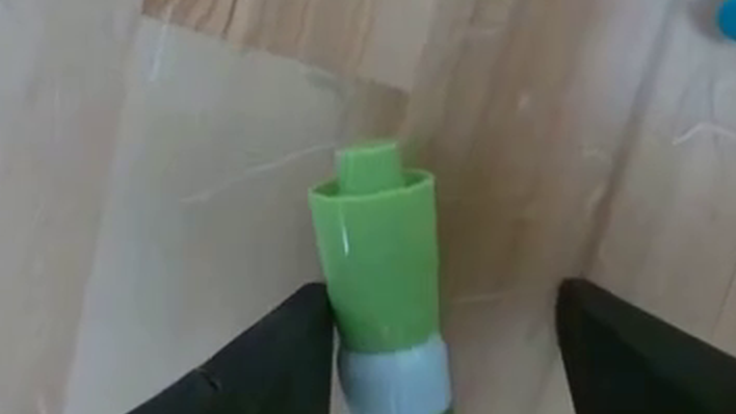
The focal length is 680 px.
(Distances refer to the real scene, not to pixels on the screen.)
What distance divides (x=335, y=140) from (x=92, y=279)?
48mm

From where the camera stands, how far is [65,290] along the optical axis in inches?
4.56

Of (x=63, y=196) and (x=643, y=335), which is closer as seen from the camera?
(x=643, y=335)

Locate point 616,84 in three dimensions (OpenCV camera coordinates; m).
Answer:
(0.037, -0.019, 0.100)

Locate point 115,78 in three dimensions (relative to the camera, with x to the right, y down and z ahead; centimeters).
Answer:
(-4.0, -2.0, 10.6)

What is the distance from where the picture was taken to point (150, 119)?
107 millimetres

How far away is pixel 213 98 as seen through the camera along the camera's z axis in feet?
0.347

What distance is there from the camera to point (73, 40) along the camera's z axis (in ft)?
0.346

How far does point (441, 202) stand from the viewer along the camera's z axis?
10.7cm

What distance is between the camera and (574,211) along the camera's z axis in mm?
106

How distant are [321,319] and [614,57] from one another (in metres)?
0.058

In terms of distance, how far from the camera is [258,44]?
0.339 ft

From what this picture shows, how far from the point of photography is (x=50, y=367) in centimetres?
11.9

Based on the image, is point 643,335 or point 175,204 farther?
point 175,204

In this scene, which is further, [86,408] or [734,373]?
[86,408]

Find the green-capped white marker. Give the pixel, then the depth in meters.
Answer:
(393, 356), 0.098 meters

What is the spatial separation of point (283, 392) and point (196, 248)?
0.144 feet

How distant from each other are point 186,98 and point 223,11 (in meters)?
0.015
